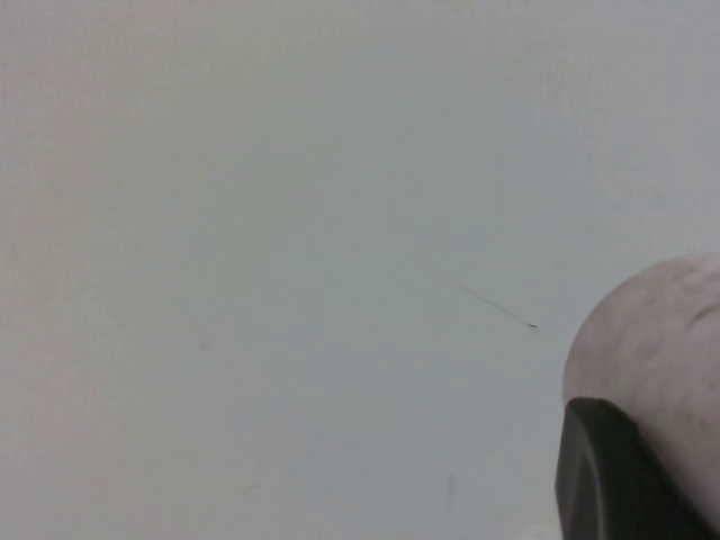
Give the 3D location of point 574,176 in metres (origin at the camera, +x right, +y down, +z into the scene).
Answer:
(0.164, -0.078, 0.534)

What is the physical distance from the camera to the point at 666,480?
0.088 m

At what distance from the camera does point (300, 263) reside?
1.646 feet

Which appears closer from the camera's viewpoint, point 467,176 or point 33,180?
point 33,180

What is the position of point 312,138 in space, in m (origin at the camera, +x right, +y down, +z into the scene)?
(-0.036, -0.098, 0.485)

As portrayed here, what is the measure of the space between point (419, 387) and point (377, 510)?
0.338 ft

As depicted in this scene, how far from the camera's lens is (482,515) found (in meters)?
0.554

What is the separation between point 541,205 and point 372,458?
237mm

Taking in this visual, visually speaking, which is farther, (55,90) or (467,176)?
(467,176)

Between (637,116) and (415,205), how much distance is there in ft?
0.617

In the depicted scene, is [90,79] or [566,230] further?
[566,230]

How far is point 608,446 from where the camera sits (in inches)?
3.71

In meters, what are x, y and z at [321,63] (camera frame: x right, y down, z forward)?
(-0.029, -0.148, 0.478)

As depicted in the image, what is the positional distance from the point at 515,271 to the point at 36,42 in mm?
376

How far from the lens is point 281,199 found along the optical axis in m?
0.488

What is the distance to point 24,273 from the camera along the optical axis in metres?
0.469

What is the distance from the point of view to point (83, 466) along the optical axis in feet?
1.596

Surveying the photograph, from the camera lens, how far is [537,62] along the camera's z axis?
51.3 centimetres

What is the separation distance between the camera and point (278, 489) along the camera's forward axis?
0.521 m

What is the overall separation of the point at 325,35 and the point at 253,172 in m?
0.108

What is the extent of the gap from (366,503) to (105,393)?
0.215 metres
